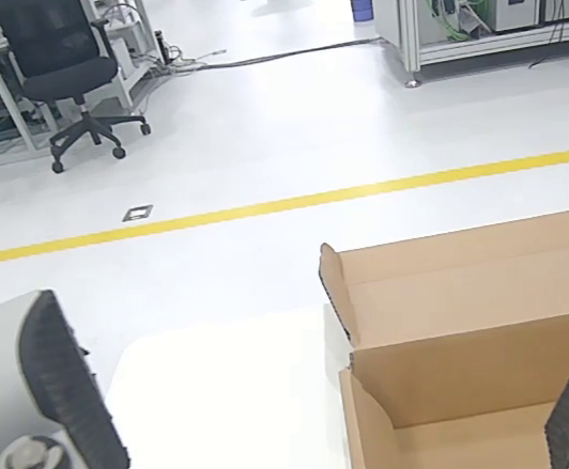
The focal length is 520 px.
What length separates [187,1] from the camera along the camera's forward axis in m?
6.284

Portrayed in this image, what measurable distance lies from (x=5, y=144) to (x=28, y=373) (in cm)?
421.9

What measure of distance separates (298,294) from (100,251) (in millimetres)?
978

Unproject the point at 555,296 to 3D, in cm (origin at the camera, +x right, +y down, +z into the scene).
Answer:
(19.5, 4.3, 35.3)

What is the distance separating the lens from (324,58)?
380.3 cm

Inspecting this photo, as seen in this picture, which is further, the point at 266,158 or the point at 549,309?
the point at 266,158

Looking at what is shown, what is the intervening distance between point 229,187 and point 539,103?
5.120 feet

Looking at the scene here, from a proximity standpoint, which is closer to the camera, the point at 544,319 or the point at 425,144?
the point at 544,319

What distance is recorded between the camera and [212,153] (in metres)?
2.839

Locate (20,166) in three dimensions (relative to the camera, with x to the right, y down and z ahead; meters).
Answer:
(-1.639, -0.419, 3.341)

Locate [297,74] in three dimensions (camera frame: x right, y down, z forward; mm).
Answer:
(95, -1065, 3624)

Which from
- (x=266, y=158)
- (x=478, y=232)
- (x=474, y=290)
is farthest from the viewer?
(x=266, y=158)

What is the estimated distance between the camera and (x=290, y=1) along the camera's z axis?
5670 mm

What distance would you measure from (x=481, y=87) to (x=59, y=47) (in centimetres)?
242.5

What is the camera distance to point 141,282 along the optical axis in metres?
1.947

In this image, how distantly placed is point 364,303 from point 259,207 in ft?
5.911

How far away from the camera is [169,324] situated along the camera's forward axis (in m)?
1.696

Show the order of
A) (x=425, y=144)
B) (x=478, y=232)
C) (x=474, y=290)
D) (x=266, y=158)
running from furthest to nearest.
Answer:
1. (x=266, y=158)
2. (x=425, y=144)
3. (x=478, y=232)
4. (x=474, y=290)

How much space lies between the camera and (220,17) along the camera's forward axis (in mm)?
5568

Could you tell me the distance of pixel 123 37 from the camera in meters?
4.159

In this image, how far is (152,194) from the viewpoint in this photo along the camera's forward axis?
2.575 meters

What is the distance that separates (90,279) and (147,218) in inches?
17.56

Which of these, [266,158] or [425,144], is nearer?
[425,144]
